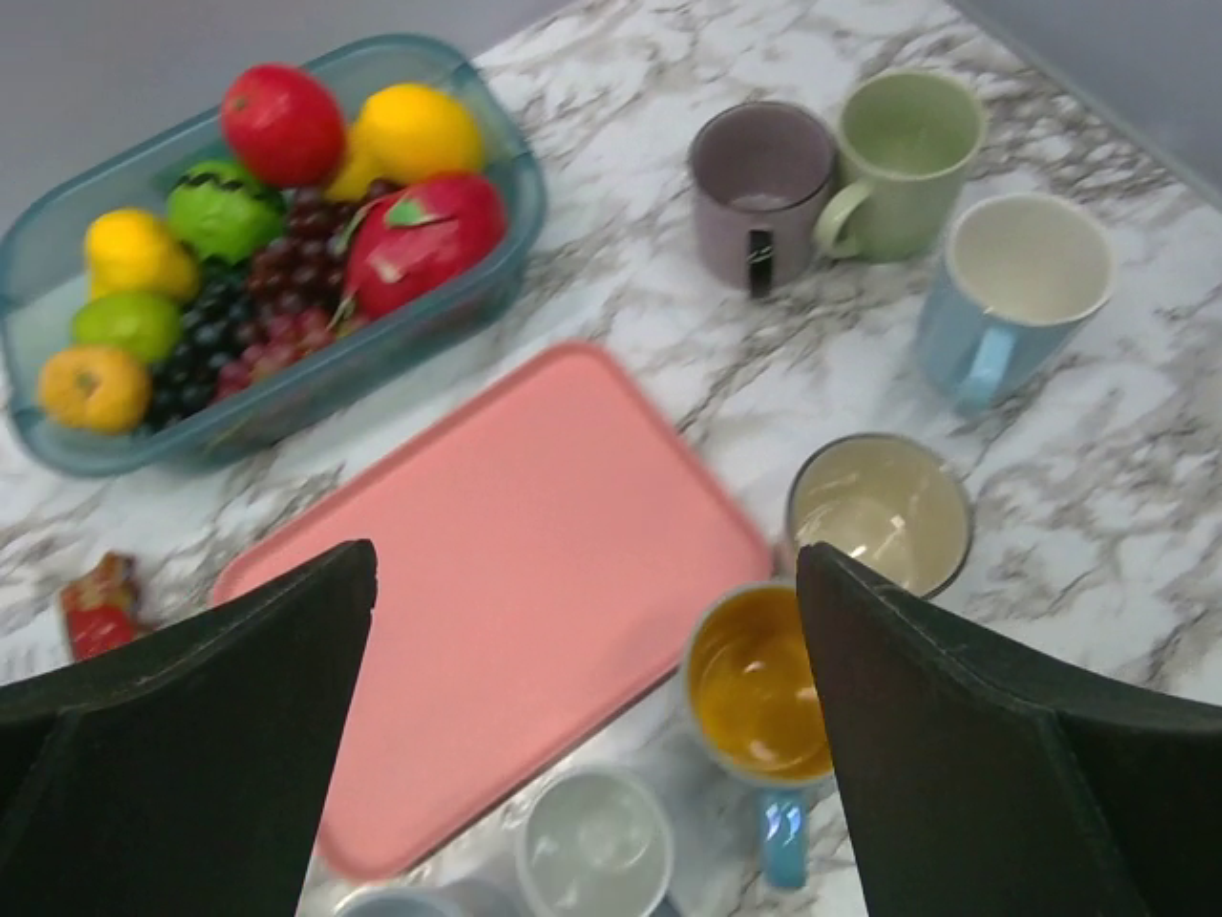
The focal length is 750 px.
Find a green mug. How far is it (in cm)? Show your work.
Location: (913, 125)
Opposite edges: (839, 155), (963, 182)
Apparent span = sqrt((963 - 839)^2 + (182 - 155)^2) = 127 px
Actual span: about 7.6 cm
Depth = focal length * actual span / apparent span = 750 * 7.6 / 127 = 44.9 cm
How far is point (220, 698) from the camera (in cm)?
9.2
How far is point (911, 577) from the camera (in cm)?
42.7
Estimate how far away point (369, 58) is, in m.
0.54
